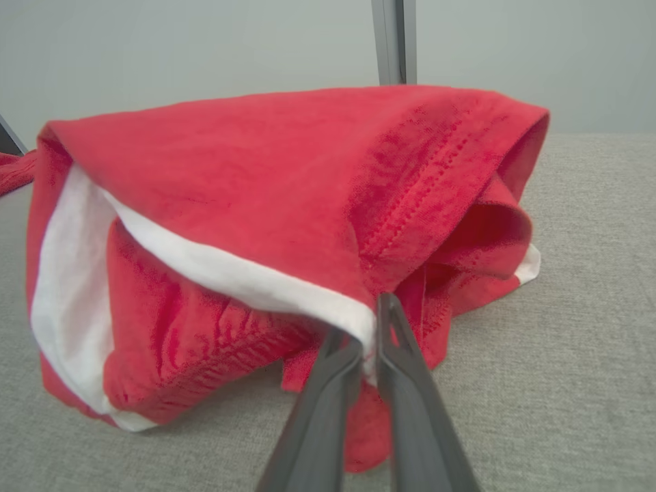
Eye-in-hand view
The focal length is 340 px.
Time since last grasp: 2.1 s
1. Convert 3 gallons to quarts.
12 quarts
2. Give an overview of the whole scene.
A crumpled piece of red fabric with white trim is held by a two-fingered gripper above a grey surface. A bit of similar red fabric shows at the left edge. Behind is a pale grey panel with a darker vertical strip near the top.
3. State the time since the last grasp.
2.1 s
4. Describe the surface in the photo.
It is a plain grey surface with a fine, fabric-like texture.
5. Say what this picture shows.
The picture shows a gripper pinching a crumpled red cloth item with white trim.
6. nearer the camera? the spot at pixel (67,304) or the point at (349,317)
the point at (349,317)
7. how far away is the garment at (254,225) from the camera in this shot
No need to be exact.
10 centimeters
